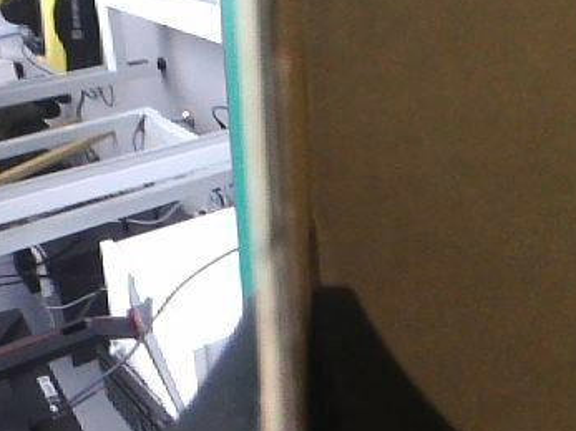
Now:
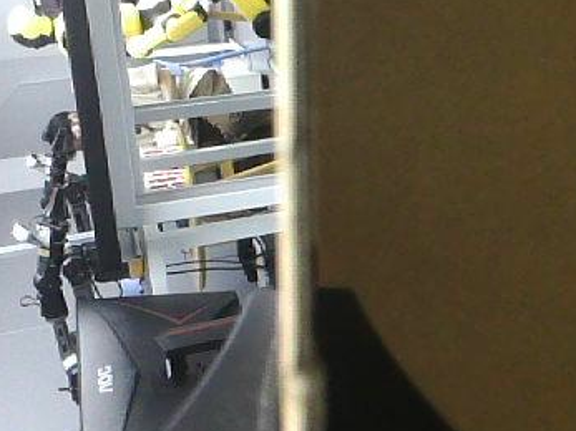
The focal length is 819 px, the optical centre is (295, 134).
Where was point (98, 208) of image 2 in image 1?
out of view
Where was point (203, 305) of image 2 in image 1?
out of view
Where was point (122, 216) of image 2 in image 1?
out of view
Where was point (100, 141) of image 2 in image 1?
out of view
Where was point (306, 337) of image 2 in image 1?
on the gripper
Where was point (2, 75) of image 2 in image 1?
out of view
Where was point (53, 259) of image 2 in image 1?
out of view
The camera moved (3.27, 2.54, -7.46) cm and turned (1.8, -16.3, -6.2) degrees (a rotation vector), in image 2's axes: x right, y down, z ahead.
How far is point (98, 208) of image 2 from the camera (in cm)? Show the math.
Match in image 1: out of view, so can't triangulate
Estimated depth ≈ 229.0 cm
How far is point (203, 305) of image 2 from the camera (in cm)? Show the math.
Match in image 1: out of view, so can't triangulate
Estimated depth ≈ 228.8 cm
